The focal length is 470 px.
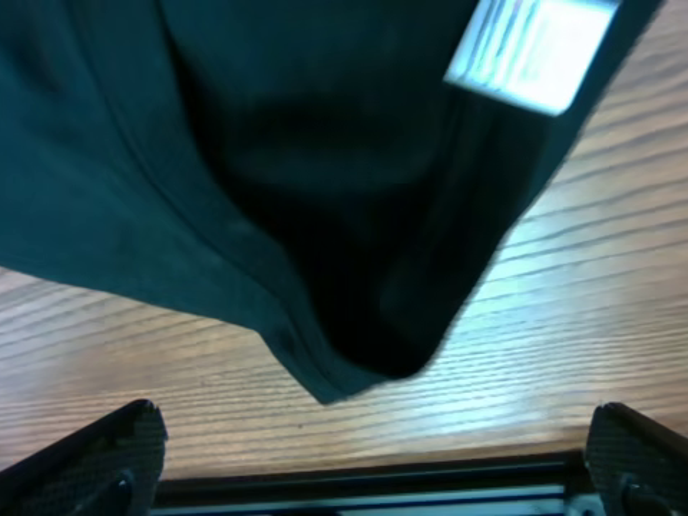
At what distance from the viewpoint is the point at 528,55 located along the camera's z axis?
148 mm

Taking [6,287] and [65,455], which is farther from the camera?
[6,287]

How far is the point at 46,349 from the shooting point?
263 mm

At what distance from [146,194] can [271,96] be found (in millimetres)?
67

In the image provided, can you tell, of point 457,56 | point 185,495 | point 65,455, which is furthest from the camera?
point 185,495

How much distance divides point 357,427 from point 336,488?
5.1 cm

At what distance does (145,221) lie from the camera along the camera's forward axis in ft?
0.660

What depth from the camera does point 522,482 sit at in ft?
0.831

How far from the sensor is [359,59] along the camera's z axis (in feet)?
0.515

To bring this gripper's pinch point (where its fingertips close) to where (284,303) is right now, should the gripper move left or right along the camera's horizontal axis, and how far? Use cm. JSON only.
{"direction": "left", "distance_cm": 3.2}

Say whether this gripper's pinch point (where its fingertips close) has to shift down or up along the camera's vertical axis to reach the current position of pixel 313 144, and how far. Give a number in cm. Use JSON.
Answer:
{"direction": "up", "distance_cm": 7.7}

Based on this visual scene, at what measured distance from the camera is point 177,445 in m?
0.295

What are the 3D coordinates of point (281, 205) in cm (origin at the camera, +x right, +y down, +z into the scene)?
(-2.5, -2.1, 19.1)

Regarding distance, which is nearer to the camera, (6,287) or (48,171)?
(48,171)

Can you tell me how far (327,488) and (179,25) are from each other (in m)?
0.257

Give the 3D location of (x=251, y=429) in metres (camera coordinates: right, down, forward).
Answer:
(-0.054, 0.101, 0.277)

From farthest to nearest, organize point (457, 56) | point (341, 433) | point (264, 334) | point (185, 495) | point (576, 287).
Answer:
point (185, 495)
point (341, 433)
point (264, 334)
point (576, 287)
point (457, 56)

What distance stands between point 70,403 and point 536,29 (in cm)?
30.9

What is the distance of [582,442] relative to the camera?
0.236 metres

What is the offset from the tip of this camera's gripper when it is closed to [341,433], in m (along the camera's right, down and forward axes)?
(-0.007, 0.067, 0.173)

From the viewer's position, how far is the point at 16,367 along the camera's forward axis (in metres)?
0.274

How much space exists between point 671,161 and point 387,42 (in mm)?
112

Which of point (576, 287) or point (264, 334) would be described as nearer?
point (576, 287)

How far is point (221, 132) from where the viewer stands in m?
0.180

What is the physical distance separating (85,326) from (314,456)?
14.8 centimetres

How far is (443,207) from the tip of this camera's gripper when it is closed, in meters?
0.107

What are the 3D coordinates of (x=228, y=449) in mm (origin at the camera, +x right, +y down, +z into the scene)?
(-70, 117, 290)
